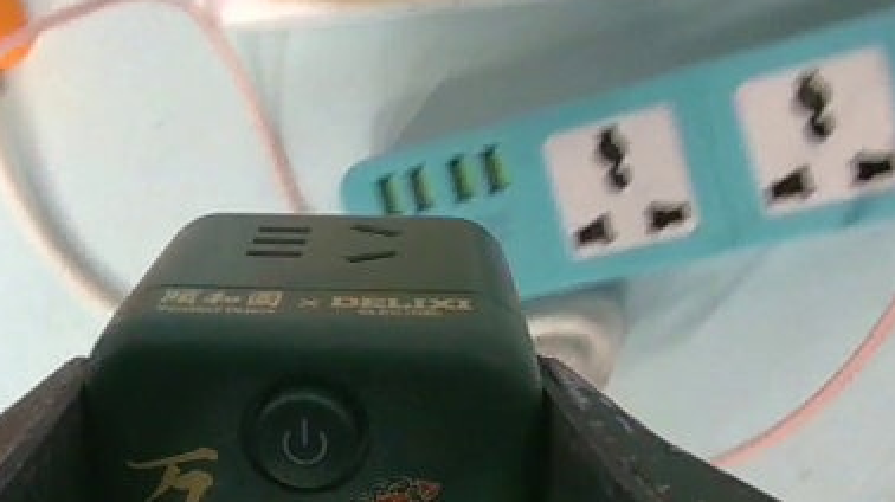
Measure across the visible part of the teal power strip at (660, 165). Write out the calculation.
Physical size ≈ 4.8 cm
Endpoints: (638, 84), (687, 262)
Size in pixels = √((687 - 638)² + (262 - 84)²) = 185 px
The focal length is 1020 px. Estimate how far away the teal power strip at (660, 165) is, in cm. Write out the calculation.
Depth = focal length · physical size / size in pixels = 1020 · 4.8 / 185 = 26.5 cm
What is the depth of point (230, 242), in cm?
15.3
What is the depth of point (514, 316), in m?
0.128
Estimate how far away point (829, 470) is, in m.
0.283
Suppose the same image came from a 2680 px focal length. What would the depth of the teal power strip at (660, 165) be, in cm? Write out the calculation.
Depth = focal length · physical size / size in pixels = 2680 · 4.8 / 185 = 69.5 cm
